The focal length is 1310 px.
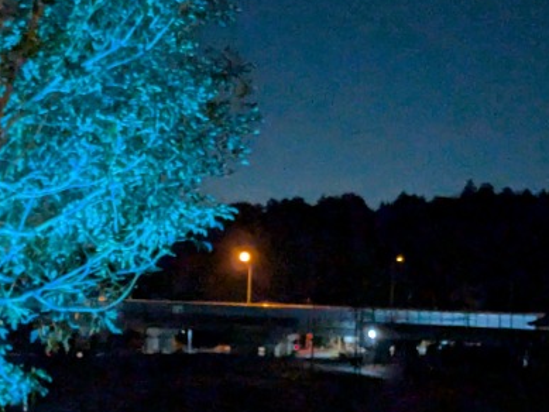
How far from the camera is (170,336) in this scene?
2589 inches

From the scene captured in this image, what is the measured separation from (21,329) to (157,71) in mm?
4420

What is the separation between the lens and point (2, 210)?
7.80 meters

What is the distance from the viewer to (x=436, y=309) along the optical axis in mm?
69739

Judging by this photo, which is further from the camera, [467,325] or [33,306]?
[467,325]

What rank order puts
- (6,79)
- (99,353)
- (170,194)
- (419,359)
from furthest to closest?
(419,359)
(99,353)
(170,194)
(6,79)

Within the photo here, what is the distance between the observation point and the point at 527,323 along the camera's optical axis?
5644 cm

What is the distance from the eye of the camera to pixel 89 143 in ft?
24.7

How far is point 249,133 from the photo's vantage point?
8505 millimetres

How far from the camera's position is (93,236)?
8142 mm

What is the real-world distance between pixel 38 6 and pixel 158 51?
44.7 inches

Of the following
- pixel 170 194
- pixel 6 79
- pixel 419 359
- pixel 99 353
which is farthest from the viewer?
pixel 419 359

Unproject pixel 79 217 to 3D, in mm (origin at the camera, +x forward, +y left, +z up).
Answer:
(7950, 1186, -73)

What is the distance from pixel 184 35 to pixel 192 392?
1374 inches

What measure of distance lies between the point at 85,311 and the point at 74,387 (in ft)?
113

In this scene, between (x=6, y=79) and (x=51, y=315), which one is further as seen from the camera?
(x=51, y=315)

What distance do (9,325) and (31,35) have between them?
315cm

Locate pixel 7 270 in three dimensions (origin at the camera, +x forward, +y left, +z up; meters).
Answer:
(8.44, 1.73, -0.42)

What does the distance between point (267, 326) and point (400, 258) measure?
22.0 metres

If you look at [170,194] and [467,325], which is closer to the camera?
[170,194]

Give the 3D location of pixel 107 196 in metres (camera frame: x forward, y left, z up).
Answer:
(7.80, 0.99, 0.05)

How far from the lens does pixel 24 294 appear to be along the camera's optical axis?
25.6 feet

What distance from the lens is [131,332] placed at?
5618cm
